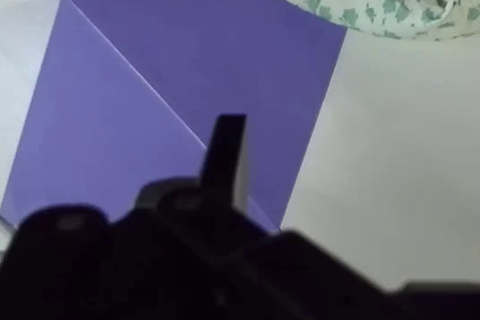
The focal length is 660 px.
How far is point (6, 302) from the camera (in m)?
0.089
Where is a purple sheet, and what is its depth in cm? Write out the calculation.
Pixel: (215, 50)
Endpoints: (46, 51), (312, 129)
Span in the image = sqrt((312 - 46)^2 + (129 - 51)^2) = 277 px
Real span: about 25.6 cm
Distance = focal length * real span / span in the image = 660 * 25.6 / 277 = 61.0 cm
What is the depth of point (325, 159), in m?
0.590
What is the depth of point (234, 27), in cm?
58.9
